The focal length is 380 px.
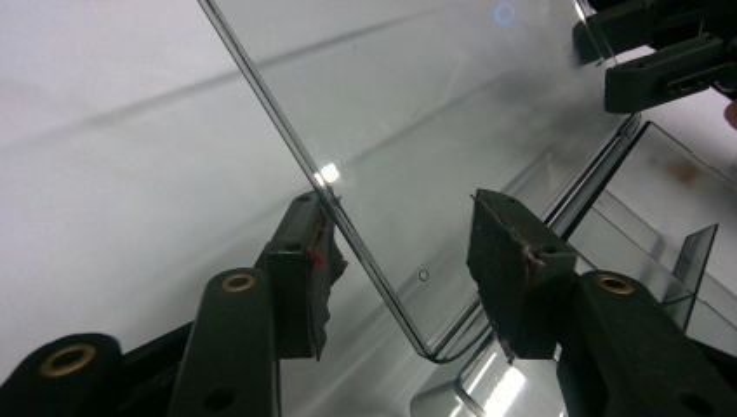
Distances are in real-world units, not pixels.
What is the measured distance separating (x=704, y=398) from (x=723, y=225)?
0.864 feet

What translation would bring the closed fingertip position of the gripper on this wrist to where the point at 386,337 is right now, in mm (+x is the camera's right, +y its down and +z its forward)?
(-3, 40, 25)

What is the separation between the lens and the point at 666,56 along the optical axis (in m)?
0.155

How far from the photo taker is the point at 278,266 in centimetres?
7.3

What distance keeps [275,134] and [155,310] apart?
9.0 centimetres

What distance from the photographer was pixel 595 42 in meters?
0.193

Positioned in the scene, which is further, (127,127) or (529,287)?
(127,127)

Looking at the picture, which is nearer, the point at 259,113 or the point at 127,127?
the point at 127,127

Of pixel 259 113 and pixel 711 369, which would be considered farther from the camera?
pixel 259 113

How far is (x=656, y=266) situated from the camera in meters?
0.196

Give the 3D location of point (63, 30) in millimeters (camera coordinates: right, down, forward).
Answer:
(-143, -84, 175)

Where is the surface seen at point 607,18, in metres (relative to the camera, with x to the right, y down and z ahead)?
(0.120, -0.096, 0.187)

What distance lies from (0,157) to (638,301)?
195 mm

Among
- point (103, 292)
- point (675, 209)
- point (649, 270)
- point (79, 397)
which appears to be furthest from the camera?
point (675, 209)

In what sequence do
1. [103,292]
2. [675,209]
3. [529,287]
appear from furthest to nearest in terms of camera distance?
[675,209] > [103,292] > [529,287]

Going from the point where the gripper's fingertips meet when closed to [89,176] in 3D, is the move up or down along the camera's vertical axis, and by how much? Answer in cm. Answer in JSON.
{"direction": "up", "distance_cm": 2.0}

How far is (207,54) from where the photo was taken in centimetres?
19.2

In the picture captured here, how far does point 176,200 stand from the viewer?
0.145 metres

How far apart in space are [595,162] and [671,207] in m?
0.117

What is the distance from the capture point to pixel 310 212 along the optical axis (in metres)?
0.091

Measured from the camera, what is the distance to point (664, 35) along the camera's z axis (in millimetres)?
195

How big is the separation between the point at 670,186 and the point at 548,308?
23.7 centimetres

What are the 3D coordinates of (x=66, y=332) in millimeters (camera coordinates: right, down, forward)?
(-90, 37, 112)

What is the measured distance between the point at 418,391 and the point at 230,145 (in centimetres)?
12.4

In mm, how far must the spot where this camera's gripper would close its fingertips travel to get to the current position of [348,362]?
51

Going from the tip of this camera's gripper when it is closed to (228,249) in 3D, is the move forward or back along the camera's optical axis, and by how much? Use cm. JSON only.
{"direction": "forward", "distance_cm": 2.6}

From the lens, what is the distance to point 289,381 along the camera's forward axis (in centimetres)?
12.1
